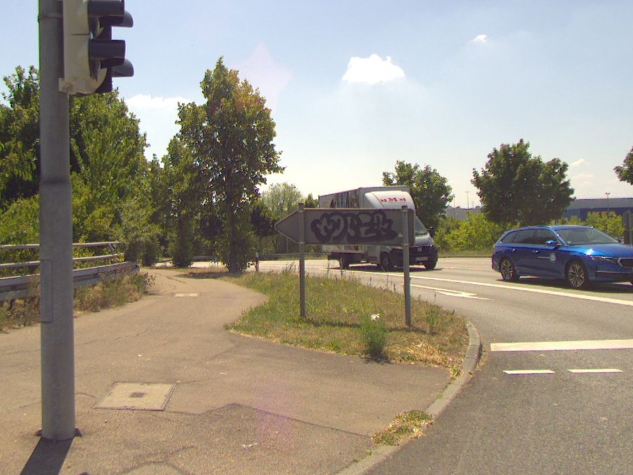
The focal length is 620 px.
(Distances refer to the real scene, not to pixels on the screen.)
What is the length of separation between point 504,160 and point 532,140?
10.1 feet

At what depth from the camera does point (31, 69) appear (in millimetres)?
18953

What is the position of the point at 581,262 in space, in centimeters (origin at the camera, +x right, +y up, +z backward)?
(595, -52, -1530)

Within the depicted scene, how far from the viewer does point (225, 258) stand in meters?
25.0

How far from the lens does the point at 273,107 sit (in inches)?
951

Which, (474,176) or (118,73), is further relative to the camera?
(474,176)

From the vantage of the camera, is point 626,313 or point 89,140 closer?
point 626,313

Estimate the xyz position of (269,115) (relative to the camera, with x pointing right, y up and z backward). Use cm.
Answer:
(-190, 465, -2418)

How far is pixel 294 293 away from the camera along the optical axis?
10.4 metres

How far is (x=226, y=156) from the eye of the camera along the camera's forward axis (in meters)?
25.0

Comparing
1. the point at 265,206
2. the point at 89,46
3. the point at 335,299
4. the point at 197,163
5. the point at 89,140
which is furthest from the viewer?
the point at 265,206

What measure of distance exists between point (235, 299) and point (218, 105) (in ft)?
54.0

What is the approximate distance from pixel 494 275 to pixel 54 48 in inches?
667

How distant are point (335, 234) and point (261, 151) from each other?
16.0m

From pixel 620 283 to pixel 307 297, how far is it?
357 inches

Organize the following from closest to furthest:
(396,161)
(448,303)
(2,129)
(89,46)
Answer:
(89,46), (448,303), (2,129), (396,161)

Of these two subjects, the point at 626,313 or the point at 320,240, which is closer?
the point at 320,240

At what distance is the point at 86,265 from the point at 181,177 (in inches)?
546

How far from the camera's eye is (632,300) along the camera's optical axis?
12.4 meters

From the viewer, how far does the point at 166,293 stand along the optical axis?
1297cm

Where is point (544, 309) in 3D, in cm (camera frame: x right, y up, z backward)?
(377, -114, -1126)

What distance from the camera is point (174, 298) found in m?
11.6

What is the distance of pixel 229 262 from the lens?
82.1 feet
